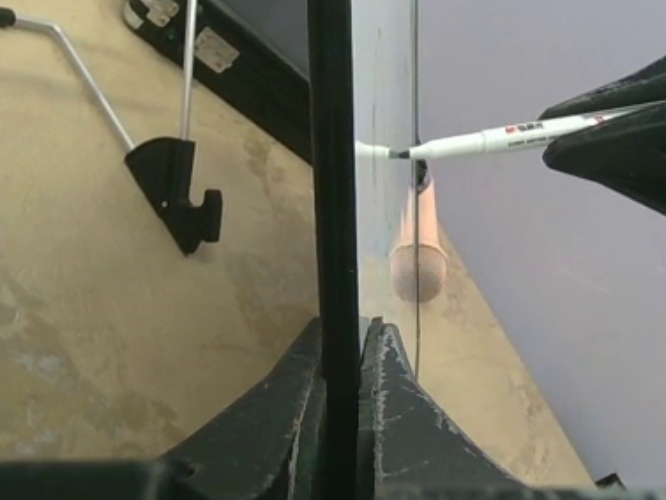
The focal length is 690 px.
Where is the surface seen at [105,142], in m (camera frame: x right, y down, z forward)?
(-0.133, -0.063, 0.414)

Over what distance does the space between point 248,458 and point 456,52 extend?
0.771 metres

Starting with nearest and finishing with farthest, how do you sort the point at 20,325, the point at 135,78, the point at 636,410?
the point at 20,325 < the point at 135,78 < the point at 636,410

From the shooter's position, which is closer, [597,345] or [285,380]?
[285,380]

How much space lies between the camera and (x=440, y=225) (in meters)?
0.806

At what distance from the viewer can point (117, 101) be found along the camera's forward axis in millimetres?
445

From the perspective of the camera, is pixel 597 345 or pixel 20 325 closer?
pixel 20 325

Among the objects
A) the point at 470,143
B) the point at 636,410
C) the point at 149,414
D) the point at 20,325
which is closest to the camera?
the point at 470,143

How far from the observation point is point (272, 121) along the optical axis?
570mm

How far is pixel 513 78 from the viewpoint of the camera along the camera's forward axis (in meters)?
0.754

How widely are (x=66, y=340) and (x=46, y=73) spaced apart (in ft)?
0.583

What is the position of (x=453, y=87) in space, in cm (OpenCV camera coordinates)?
(14.1, -19.0, 79.4)

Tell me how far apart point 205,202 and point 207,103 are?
161 mm

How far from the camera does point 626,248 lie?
2.281 ft

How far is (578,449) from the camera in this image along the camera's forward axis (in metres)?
0.727

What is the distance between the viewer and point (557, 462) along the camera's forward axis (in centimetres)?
64.7

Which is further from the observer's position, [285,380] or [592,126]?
[592,126]

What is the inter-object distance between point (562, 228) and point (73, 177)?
0.524 m

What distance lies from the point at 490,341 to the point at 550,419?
103 millimetres

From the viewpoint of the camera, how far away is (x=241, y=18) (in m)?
0.506

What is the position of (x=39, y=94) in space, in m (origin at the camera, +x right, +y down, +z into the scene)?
(-0.163, -0.087, 0.395)

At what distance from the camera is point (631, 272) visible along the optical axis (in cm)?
69.3

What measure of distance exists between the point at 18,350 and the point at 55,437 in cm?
4.0
